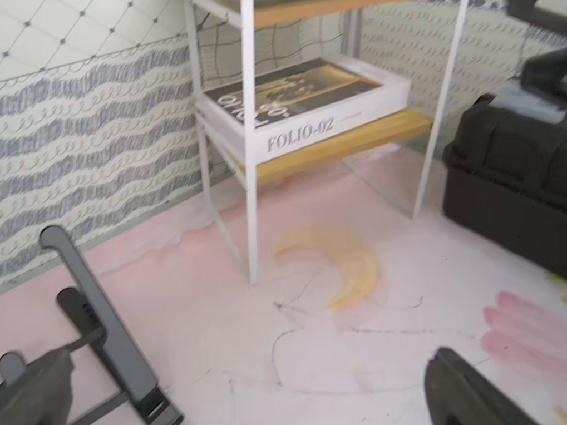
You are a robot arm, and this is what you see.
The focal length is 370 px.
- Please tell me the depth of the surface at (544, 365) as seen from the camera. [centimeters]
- ~45.5 cm
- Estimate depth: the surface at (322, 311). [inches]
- ~19.8 in
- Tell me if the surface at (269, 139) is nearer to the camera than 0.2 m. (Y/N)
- N
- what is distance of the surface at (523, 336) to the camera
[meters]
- ~0.480 m
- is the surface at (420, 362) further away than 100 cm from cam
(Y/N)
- N
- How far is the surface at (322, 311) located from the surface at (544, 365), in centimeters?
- ~23.8 cm
